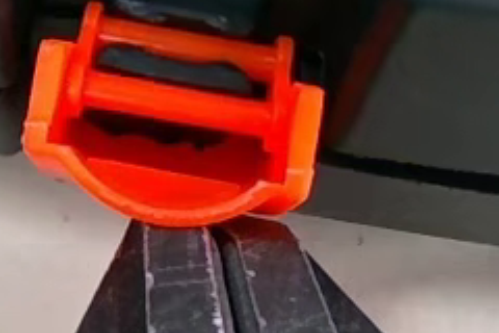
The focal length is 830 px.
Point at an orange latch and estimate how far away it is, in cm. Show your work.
Location: (175, 157)
Edges: (32, 96), (314, 148)
Span in pixels = √((314 - 32)² + (148 - 96)²) = 287 px
True span ≈ 2.6 cm
Depth = focal length · true span / span in pixels = 830 · 2.6 / 287 = 7.5 cm
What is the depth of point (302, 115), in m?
0.075
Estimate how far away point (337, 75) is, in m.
0.079
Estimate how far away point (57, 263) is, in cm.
12.1
